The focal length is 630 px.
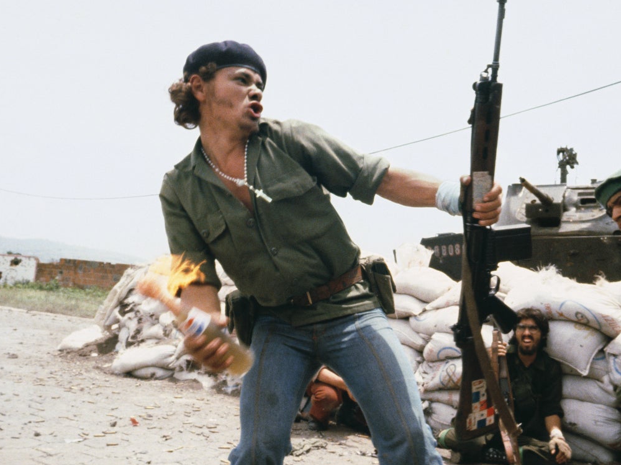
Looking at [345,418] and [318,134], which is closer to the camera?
[318,134]

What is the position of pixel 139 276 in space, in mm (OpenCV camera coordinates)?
(-2168, 550, 8023)

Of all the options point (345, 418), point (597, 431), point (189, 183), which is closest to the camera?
point (189, 183)

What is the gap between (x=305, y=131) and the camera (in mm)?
2202

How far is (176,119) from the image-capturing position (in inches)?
94.3

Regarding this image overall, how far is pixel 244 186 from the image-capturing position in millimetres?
2189

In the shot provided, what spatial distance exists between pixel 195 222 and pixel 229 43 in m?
0.66

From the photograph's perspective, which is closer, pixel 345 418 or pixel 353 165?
pixel 353 165

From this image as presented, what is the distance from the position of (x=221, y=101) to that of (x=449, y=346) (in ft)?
10.9

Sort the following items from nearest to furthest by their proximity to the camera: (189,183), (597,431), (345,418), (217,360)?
(217,360) < (189,183) < (597,431) < (345,418)

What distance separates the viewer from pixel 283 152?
2.17 m

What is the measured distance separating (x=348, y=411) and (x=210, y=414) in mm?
1212

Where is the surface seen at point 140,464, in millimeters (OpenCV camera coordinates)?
(-1061, 1442, 3993)

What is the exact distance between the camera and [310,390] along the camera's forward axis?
5.19m

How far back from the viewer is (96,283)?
26208mm

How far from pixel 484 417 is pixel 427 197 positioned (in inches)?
44.9

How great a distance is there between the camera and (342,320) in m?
2.06

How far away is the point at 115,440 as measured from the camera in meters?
4.53

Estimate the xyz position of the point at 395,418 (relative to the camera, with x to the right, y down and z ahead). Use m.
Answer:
(0.25, 0.55, 1.88)

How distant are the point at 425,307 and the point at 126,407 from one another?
2759mm

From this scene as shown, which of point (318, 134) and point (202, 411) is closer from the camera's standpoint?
point (318, 134)

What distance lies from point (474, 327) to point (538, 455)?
87.0 inches

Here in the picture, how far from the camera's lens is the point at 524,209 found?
315 inches
